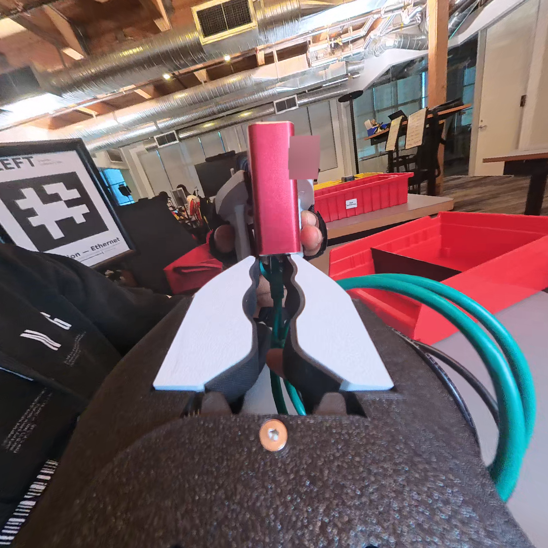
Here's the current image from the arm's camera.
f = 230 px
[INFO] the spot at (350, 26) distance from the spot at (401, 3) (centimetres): 115.5
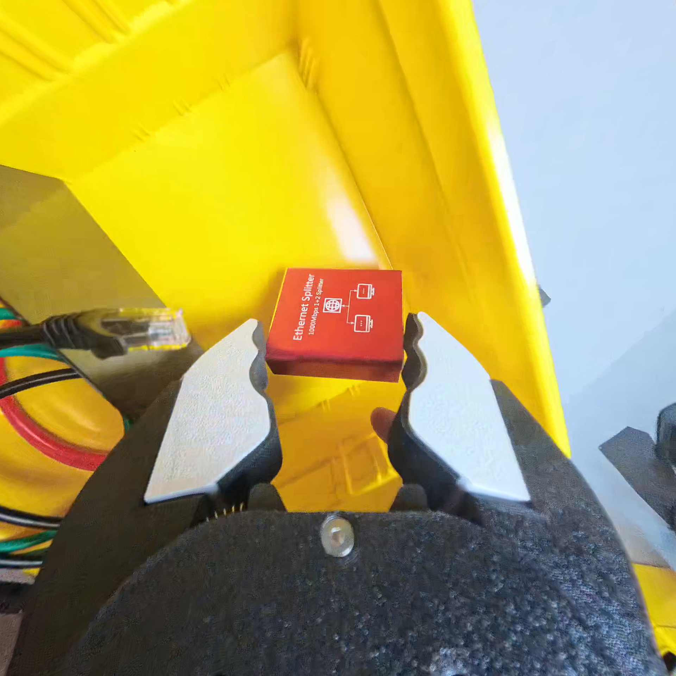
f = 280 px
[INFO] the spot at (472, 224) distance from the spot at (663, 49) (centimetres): 19.8
